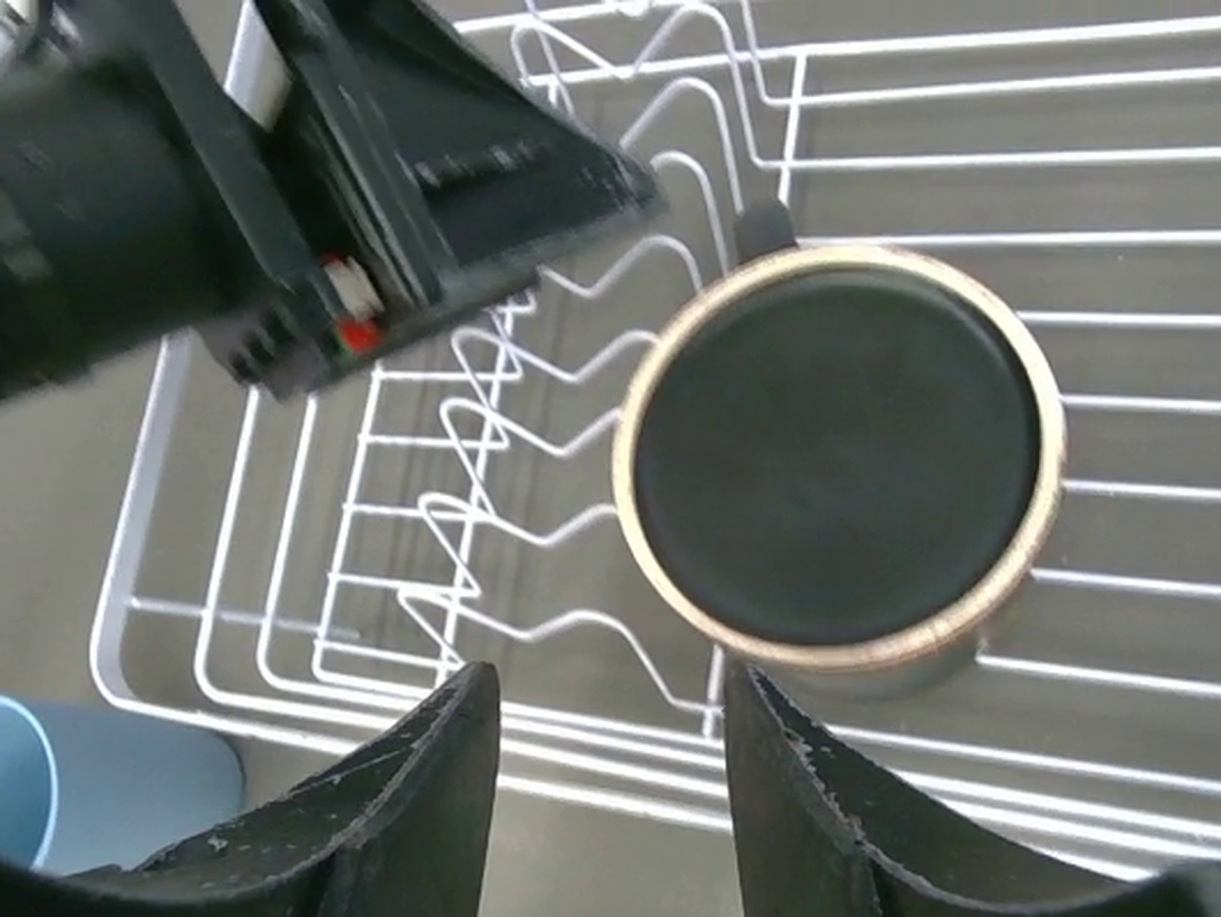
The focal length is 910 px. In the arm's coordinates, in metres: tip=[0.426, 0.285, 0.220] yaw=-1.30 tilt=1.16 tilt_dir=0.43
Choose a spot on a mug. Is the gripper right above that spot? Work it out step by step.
Mug: at (842, 436)
Where the gripper would land: (797, 744)
Gap right in the image ≈ 0.034 m
Gap up in the image ≈ 0.062 m
Image right, in the arm's axes = (cos(yaw), sin(yaw)) = (cos(-1.30), sin(-1.30)) = (0.267, -0.964)
Image up, in the arm's axes = (-sin(yaw), cos(yaw)) = (0.964, 0.267)
Move = gap right · image right + gap up · image up = 0.034 · (0.267, -0.964) + 0.062 · (0.964, 0.267) = (0.069, -0.016) m
New position = tip + move = (0.426, 0.285) + (0.069, -0.016) = (0.495, 0.269) m
Distance to move = √(0.069² + (-0.016)²) = 0.071 m
Lined up (within 0.02 m)? 0.071 ≥ 0.02, so no
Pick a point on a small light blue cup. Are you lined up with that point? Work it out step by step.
Small light blue cup: at (5, 775)
Where the gripper would land: (797, 744)
Gap right in the image ≈ -0.300 m
Gap up in the image ≈ -0.013 m
Image right, in the arm's axes = (cos(yaw), sin(yaw)) = (cos(-1.30), sin(-1.30)) = (0.267, -0.964)
Image up, in the arm's axes = (-sin(yaw), cos(yaw)) = (0.964, 0.267)
Move = gap right · image right + gap up · image up = -0.300 · (0.267, -0.964) + (-0.013) · (0.964, 0.267) = (-0.093, 0.286) m
New position = tip + move = (0.426, 0.285) + (-0.093, 0.286) = (0.333, 0.571) m
Distance to move = √((-0.093)² + 0.286²) = 0.301 m
Lined up (within 0.02 m)? 0.301 ≥ 0.02, so no
